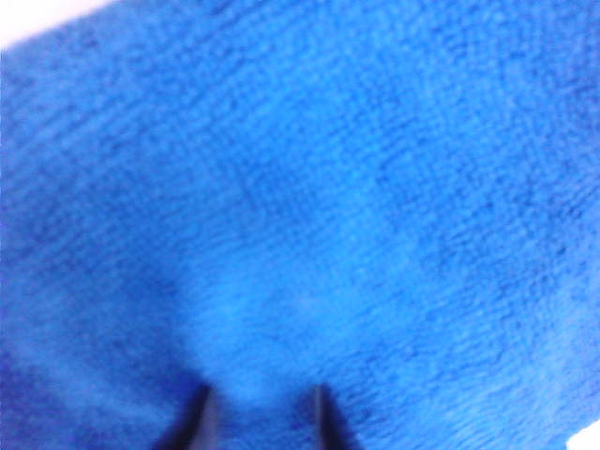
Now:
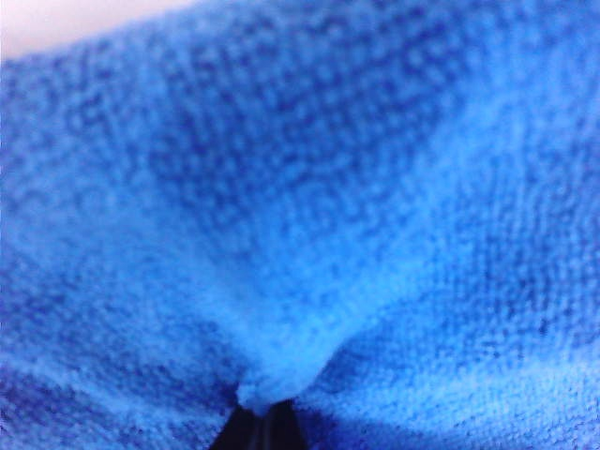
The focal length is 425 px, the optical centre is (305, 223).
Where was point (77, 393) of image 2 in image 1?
out of view
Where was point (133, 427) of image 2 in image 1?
out of view
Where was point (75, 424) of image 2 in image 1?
out of view
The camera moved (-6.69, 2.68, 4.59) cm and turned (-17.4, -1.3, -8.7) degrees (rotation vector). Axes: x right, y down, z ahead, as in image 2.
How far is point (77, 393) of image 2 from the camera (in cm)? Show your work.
Same point in image 1: out of view, so can't triangulate
Estimated depth ≈ 10.1 cm
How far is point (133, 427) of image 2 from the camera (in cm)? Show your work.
Same point in image 1: out of view, so can't triangulate
Estimated depth ≈ 10.5 cm
